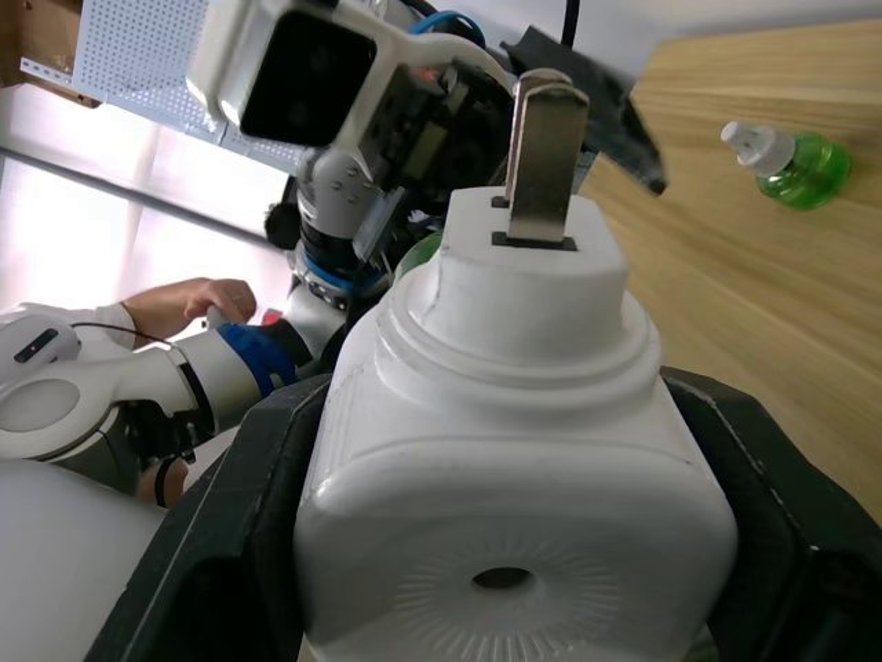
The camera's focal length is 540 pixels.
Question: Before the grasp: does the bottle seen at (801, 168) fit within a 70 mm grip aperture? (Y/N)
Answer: Y

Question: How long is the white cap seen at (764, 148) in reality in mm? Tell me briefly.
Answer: Estimated 45 mm.

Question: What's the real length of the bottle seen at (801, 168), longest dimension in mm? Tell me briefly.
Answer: It's 71 mm long.

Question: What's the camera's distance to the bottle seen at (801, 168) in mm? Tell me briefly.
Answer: Somewhere near 335 mm.

